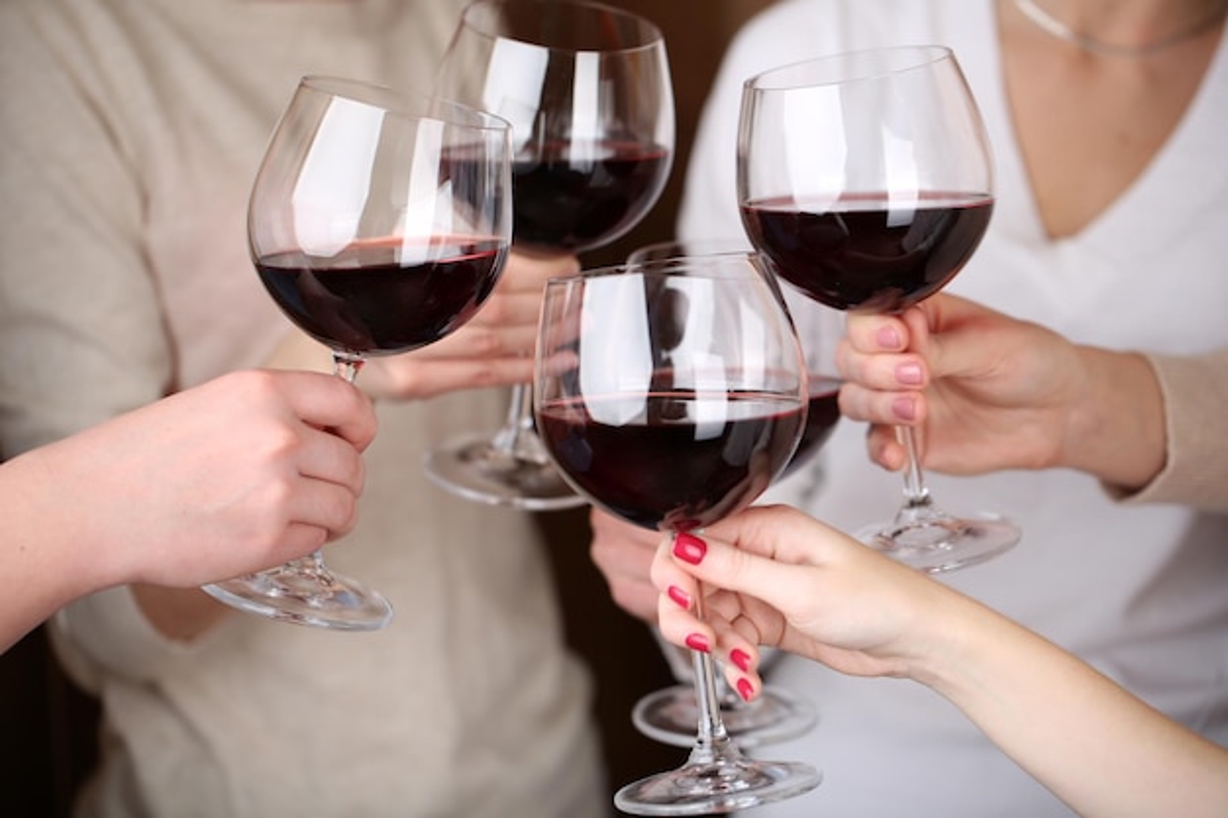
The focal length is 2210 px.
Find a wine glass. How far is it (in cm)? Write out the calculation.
Pixel: (675, 446)
Opposite edges: (656, 265), (718, 811)
Apparent span = sqrt((718 - 656)^2 + (811 - 265)^2) = 550 px
True span ≈ 20.5 cm
Distance from the camera = focal length * true span / apparent span = 2210 * 20.5 / 550 = 82.4 cm
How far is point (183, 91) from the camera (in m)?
1.225
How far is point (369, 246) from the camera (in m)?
0.886
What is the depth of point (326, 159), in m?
0.883
